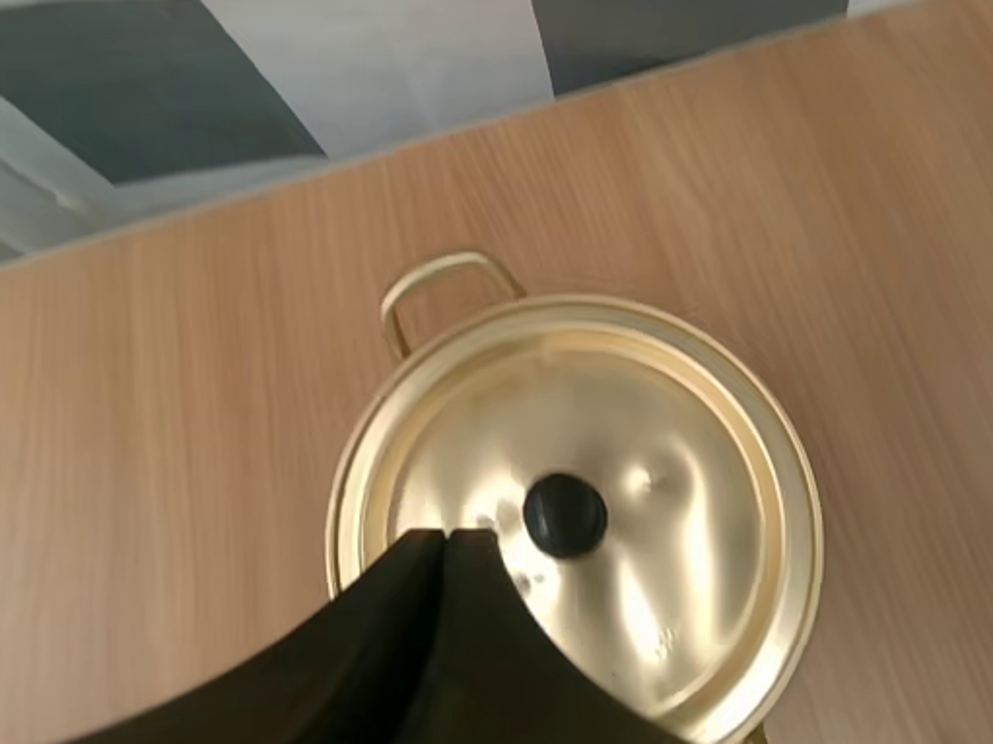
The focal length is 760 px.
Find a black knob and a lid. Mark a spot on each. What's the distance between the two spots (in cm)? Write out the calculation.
Black knob: at (564, 509), depth ≈ 23.3 cm
Lid: at (694, 529), depth ≈ 25.1 cm
Difference across the image ≈ 4.5 cm
Depth difference = 25.1 - 23.3 = 1.8 cm
Total distance = √(difference across the image² + depth difference²) = √(4.5² + 1.8²) = 4.8 cm
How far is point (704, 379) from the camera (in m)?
0.269
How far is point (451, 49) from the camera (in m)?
0.386
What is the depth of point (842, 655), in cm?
29.6
